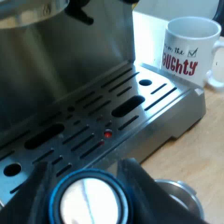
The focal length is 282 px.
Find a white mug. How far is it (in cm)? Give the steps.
Pixel: (191, 51)
Opposite edges: (164, 34), (214, 57)
Apparent size = sqrt((214 - 164)**2 + (57 - 34)**2) = 55 px
Physical size ~ 8.2 cm
Depth = focal length * physical size / apparent size = 282 * 8.2 / 55 = 42.0 cm
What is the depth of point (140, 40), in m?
0.625
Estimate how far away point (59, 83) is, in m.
0.375
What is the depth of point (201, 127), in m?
0.407
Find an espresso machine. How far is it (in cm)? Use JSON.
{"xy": [65, 94], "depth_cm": 38.9}
